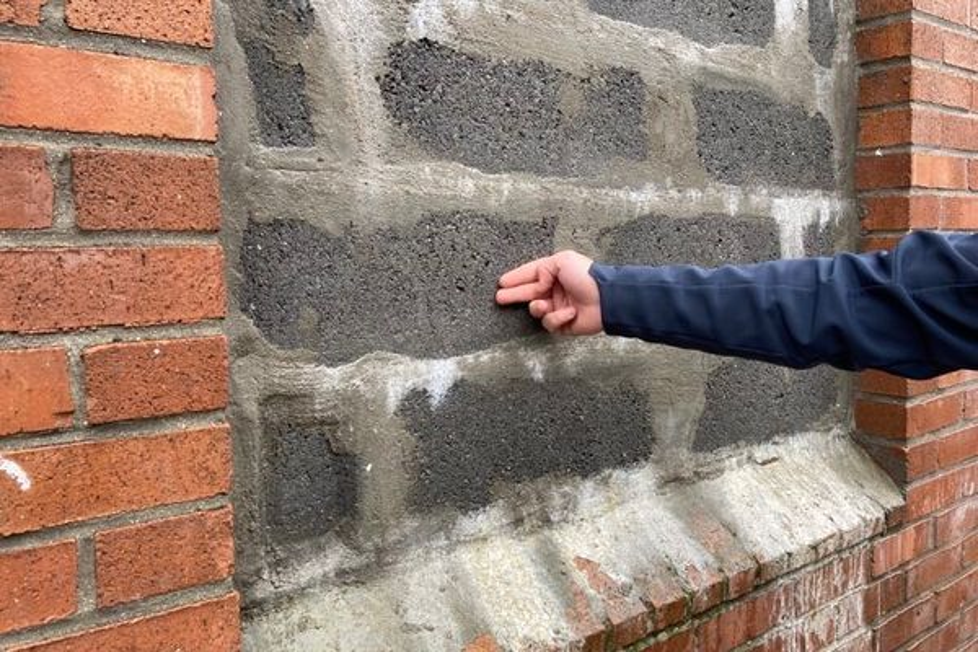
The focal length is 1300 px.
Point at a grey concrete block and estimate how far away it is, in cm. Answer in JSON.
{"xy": [387, 286], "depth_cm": 139.2}
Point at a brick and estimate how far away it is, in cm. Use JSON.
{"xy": [145, 191], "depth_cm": 113.8}
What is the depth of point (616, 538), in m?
1.589
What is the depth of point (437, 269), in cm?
143.0
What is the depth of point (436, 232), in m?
1.426
